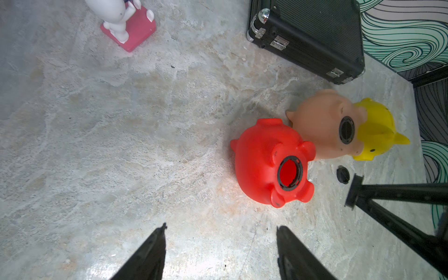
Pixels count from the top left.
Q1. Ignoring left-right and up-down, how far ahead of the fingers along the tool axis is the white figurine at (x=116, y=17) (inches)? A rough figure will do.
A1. 7

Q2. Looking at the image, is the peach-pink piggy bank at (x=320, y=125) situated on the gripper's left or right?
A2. right

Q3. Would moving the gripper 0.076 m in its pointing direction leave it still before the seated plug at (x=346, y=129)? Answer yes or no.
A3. Yes

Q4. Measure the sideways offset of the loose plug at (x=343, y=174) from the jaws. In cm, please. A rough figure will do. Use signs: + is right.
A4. 30

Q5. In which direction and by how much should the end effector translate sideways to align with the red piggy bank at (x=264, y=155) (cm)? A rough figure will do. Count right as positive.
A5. 6

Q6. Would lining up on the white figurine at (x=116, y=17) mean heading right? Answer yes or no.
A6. No

